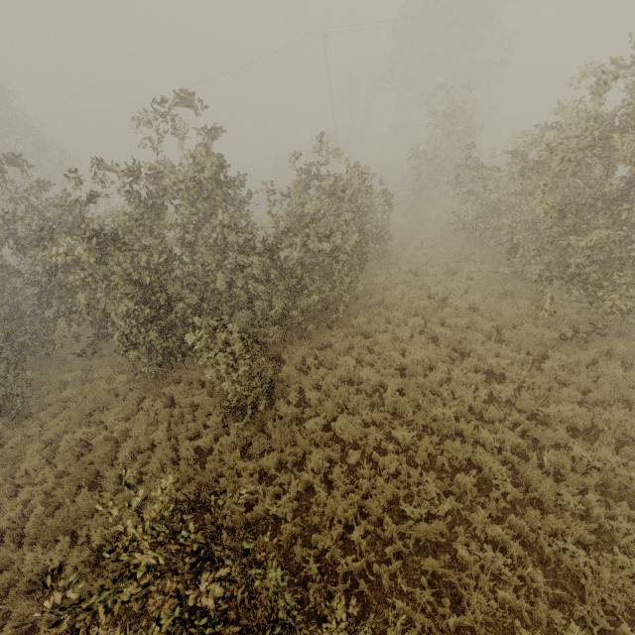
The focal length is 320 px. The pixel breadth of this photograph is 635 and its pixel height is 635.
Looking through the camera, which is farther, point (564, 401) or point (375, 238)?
point (375, 238)

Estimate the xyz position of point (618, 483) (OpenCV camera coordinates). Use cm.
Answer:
(581, 320, 612)

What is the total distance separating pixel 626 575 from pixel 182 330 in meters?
10.6

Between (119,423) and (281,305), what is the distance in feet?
19.4

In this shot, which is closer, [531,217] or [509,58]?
[531,217]

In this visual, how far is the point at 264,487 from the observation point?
7137 millimetres

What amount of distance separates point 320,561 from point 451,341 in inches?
267

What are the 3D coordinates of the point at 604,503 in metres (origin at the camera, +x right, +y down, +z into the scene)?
(5.27, 3.41, 5.83)

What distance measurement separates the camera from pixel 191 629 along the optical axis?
2.65m

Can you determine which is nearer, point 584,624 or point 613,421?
point 584,624

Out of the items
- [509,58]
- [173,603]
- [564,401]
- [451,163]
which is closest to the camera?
[173,603]

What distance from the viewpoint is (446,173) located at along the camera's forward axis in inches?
787

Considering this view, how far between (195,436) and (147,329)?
328cm

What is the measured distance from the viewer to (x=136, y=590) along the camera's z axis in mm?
2955

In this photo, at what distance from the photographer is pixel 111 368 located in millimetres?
12164

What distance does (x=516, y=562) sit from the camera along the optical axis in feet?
17.4

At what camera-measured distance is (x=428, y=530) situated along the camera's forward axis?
224 inches

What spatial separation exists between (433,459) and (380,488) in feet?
4.72

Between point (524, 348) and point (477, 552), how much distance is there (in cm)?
592

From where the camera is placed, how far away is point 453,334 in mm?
10125

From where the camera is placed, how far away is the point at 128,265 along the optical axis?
25.7 ft

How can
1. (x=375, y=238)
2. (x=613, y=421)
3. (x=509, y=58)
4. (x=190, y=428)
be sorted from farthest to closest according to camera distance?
(x=509, y=58)
(x=375, y=238)
(x=190, y=428)
(x=613, y=421)

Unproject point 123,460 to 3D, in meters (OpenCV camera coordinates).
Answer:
(-5.33, 3.94, 8.73)
